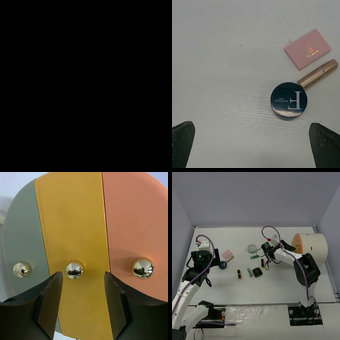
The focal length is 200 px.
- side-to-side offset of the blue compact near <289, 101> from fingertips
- Right 5.7cm
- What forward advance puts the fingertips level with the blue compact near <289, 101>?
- 13.4cm
